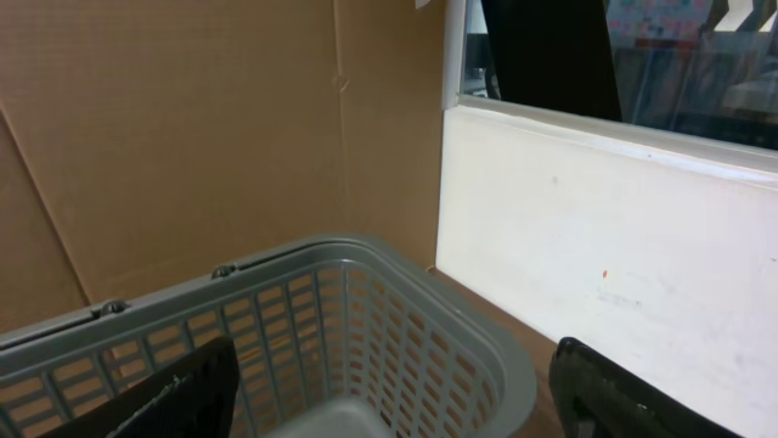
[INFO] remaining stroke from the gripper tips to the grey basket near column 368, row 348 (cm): 29.9
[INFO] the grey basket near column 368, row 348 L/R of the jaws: left
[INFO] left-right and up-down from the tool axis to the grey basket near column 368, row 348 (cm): 2.8 left and 28.8 down
